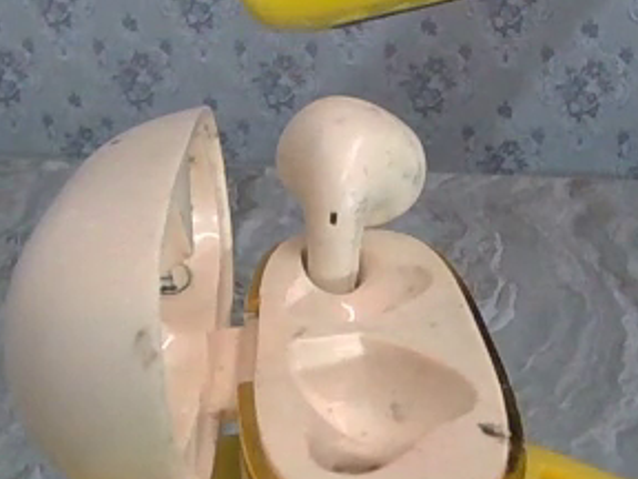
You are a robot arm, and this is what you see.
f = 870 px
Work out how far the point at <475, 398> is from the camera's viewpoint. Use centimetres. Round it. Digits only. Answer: 8
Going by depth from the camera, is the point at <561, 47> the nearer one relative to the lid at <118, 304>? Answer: No
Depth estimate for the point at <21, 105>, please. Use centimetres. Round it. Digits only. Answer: 72
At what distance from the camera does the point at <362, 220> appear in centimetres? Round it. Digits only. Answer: 9
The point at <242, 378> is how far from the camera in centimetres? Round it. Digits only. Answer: 8
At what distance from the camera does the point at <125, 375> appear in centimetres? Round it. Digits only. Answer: 7
